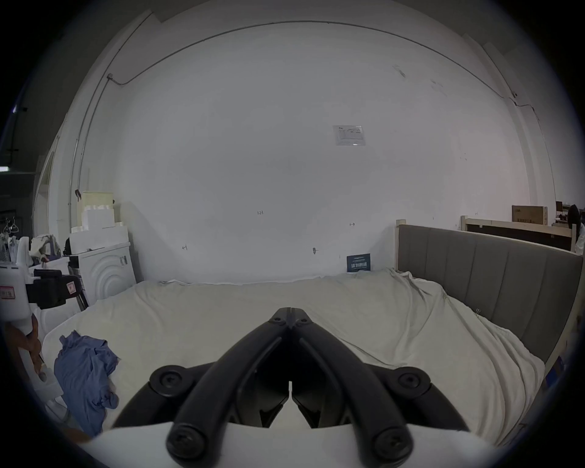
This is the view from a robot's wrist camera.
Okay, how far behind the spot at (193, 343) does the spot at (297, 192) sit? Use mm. about 644 mm
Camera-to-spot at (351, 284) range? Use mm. about 885 mm
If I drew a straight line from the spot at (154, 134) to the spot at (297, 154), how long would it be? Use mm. about 1349 mm
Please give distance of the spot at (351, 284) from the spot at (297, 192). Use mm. about 659 mm
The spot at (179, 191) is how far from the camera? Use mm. about 1125 mm
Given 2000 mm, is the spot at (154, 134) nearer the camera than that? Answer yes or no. yes
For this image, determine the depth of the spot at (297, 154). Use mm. about 1084 mm
